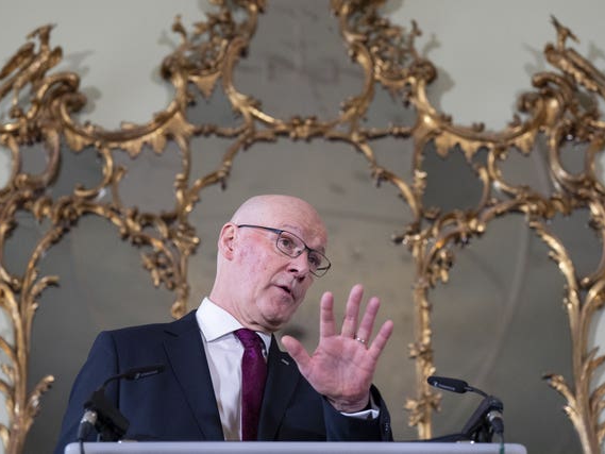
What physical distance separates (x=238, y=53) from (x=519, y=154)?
3.58 feet

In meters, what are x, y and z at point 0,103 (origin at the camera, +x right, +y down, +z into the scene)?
(-1.09, -0.44, 8.10)

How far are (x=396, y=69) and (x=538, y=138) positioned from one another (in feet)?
1.91

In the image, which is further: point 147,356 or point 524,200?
point 524,200

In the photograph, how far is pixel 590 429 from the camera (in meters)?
7.52

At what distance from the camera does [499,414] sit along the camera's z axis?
4.04 m

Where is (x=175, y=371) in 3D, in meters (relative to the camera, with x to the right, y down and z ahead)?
(-0.30, 0.34, 5.26)

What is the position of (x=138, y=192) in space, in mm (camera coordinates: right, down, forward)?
(-576, -120, 7900)

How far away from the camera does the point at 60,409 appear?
7397mm

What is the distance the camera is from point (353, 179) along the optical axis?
7957 mm

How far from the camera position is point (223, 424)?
523 centimetres

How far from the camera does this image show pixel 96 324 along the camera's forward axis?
7.60 m

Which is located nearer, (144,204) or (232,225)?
(232,225)

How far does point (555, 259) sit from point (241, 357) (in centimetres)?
254

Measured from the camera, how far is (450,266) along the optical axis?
25.7 feet

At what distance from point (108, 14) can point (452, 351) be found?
1.89 m

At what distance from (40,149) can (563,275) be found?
6.20ft

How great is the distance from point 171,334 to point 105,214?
2.30 metres

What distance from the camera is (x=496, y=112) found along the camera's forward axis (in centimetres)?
826

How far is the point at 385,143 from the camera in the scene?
8.07 metres
